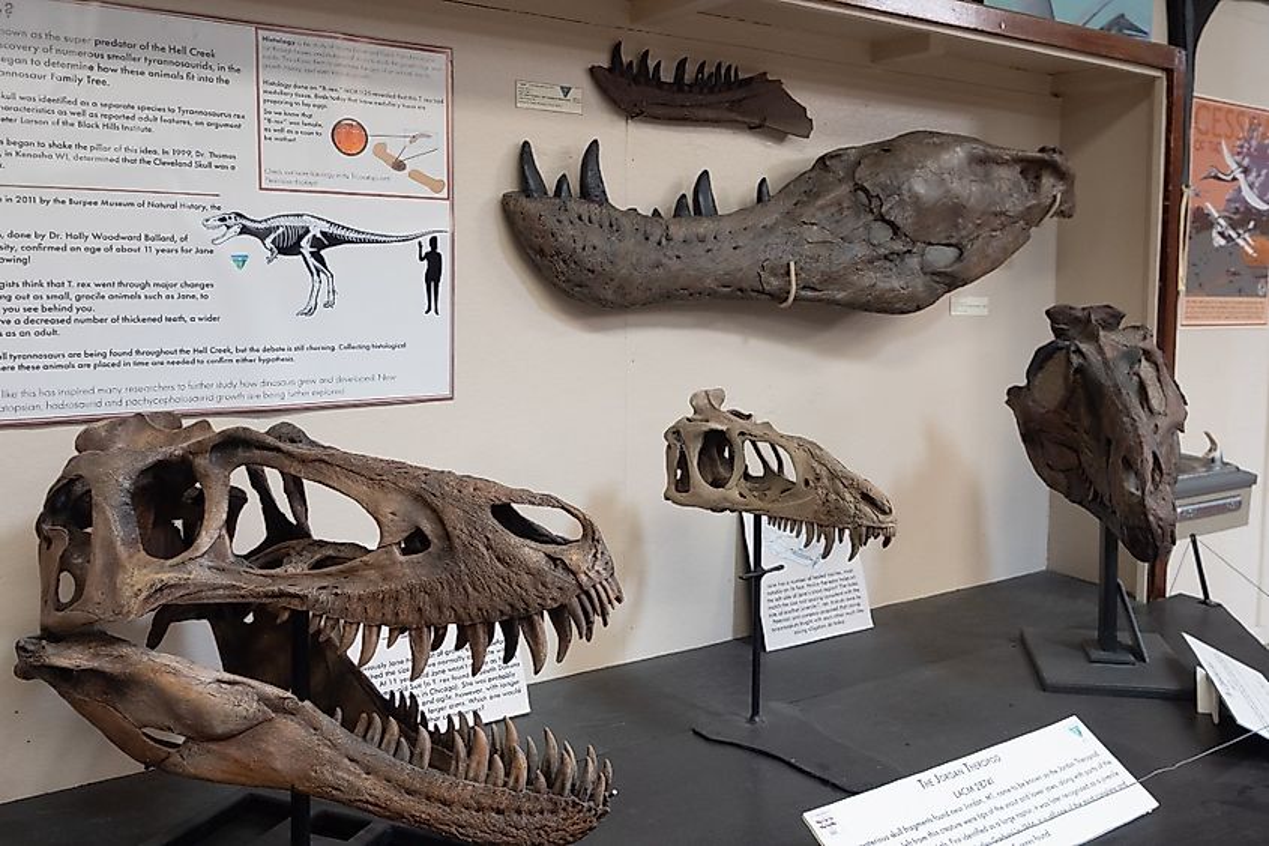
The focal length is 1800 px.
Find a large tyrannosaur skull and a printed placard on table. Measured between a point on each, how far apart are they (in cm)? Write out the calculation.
Large tyrannosaur skull: pixel (1106, 423), depth ≈ 306.5 cm
Printed placard on table: pixel (808, 589), depth ≈ 333.6 cm
Offset in the image plane ≈ 57.2 cm
Depth offset = 333.6 - 306.5 = 27.1 cm
Distance = √(offset in the image plane² + depth offset²) = √(57.2² + 27.1²) = 63.3 cm
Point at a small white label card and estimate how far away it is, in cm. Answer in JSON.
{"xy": [451, 678], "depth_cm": 283.8}
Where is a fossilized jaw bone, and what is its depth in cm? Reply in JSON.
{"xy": [808, 223], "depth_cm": 324.8}
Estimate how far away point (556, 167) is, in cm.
300.7
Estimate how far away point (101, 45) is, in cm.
258.5
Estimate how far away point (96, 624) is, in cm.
229.7
